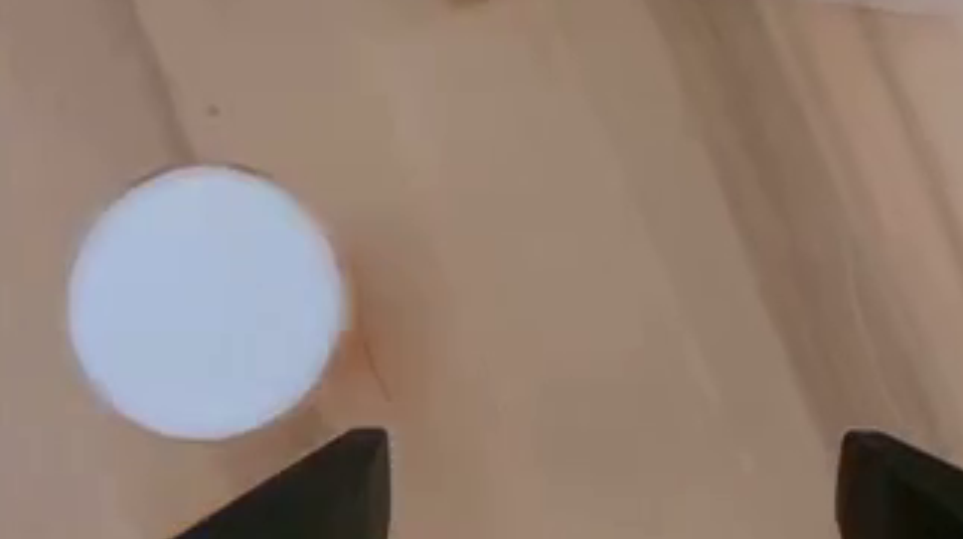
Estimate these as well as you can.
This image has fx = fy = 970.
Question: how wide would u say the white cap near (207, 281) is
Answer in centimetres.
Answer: approx. 4.4 centimetres

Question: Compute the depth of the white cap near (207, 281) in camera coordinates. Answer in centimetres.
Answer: approx. 15.6 centimetres

